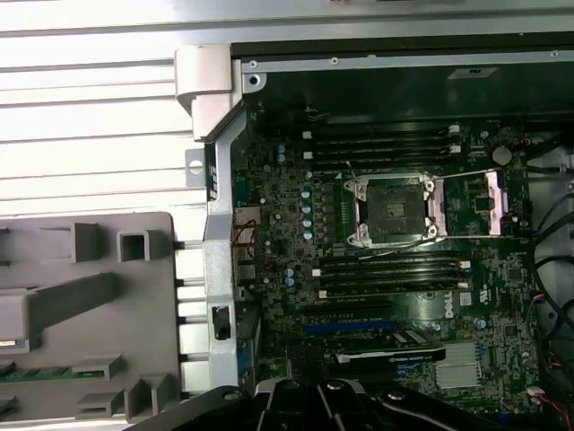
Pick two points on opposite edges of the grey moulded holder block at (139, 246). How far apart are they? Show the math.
True span: about 5.0 cm
Edge pixels: (116, 247), (165, 245)
Apparent span = sqrt((165 - 116)^2 + (247 - 245)^2) = 49 px
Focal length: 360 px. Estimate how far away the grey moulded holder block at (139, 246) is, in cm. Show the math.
Distance = focal length * true span / apparent span = 360 * 5.0 / 49 = 36.7 cm
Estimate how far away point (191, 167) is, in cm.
22.7
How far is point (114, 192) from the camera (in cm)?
38.0
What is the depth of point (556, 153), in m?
0.386
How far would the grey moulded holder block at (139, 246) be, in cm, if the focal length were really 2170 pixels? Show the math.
Distance = focal length * true span / apparent span = 2170 * 5.0 / 49 = 221.4 cm
